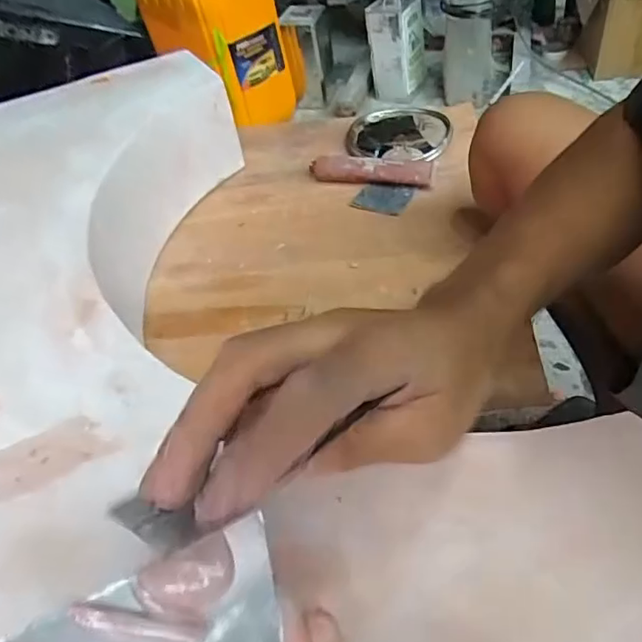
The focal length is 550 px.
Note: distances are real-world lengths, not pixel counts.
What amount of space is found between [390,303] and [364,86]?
106.5 centimetres

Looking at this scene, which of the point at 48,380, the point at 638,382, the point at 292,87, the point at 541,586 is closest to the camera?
the point at 541,586

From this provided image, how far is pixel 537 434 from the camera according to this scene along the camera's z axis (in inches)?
12.50

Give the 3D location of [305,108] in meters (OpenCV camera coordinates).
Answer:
(-0.037, -0.589, 1.496)

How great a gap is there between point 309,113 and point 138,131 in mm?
933

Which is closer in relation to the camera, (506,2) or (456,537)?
(456,537)

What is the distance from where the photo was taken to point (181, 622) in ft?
0.480

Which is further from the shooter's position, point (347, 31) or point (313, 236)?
point (347, 31)

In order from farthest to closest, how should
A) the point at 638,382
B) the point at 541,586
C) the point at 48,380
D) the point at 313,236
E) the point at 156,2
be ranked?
the point at 156,2 > the point at 313,236 > the point at 638,382 > the point at 48,380 > the point at 541,586

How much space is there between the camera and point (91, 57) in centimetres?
144.8

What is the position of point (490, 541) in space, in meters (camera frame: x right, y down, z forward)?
(0.089, 0.112, 0.285)

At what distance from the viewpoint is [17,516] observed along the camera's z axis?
0.352 metres

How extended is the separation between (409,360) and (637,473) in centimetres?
17.2

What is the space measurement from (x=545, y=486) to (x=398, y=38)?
4.311ft

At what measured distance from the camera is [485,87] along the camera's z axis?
1.368 m

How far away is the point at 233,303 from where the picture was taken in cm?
62.7

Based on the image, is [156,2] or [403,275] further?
[156,2]

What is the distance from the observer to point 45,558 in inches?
13.01

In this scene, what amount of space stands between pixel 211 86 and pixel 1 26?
621 mm

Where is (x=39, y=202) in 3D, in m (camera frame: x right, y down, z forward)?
(-0.258, -0.115, 0.557)

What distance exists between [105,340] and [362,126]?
0.525m

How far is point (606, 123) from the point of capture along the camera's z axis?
335 millimetres

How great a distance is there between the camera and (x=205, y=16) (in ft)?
4.091
